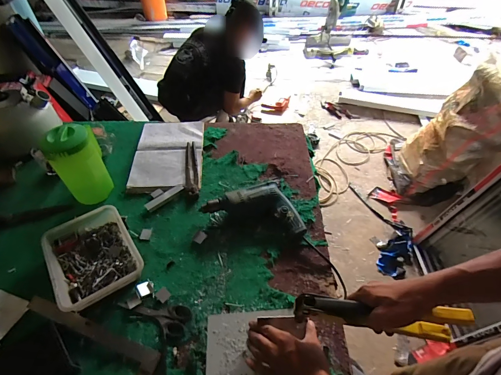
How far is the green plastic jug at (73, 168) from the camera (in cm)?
76.1
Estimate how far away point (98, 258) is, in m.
0.640
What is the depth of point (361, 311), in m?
0.449
